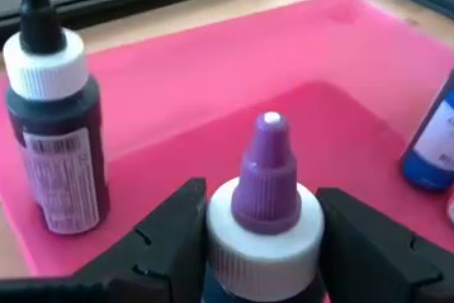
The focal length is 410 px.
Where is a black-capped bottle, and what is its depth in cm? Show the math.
Pixel: (55, 124)
Opposite edges: (9, 116), (99, 89)
Apparent span = √((99 - 9)² + (116 - 89)²) = 94 px
Real span ≈ 3.3 cm
Depth = focal length · real span / apparent span = 410 · 3.3 / 94 = 14.4 cm
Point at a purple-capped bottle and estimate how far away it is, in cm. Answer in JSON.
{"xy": [263, 238], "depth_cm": 8.6}
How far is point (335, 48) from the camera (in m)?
0.376
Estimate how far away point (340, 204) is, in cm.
9.2
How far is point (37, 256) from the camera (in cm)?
19.3
